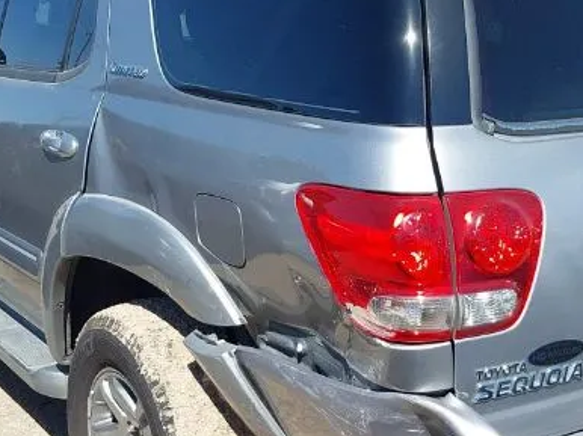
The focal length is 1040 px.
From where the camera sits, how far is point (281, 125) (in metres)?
2.34

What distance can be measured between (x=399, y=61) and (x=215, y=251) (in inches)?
26.4

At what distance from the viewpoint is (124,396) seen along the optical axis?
2950 mm

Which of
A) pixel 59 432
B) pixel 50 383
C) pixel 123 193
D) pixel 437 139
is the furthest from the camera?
pixel 59 432

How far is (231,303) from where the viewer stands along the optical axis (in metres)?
2.46

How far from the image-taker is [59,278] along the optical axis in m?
3.19

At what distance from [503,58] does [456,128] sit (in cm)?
25

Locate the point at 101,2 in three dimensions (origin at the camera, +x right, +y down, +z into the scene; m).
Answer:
(-0.56, -0.64, 3.11)

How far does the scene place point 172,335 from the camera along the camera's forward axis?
277 cm

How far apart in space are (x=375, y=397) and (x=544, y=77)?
81 centimetres

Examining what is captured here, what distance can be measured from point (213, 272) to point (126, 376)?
0.50 meters

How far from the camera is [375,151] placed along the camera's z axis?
210cm

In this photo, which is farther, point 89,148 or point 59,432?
point 59,432

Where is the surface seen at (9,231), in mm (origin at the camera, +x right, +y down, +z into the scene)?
(-948, 45, 3602)

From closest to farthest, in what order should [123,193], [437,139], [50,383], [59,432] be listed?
[437,139] → [123,193] → [50,383] → [59,432]

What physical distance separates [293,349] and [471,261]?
19.0 inches

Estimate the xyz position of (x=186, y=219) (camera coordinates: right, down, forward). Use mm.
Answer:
(-256, 3, 2579)

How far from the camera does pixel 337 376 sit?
2.23 meters

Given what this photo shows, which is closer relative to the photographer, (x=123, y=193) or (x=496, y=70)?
(x=496, y=70)

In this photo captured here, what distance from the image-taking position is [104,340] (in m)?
2.88

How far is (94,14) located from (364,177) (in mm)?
1382

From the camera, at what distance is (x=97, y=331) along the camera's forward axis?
2.92 m

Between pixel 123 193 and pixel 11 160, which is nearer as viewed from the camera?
pixel 123 193
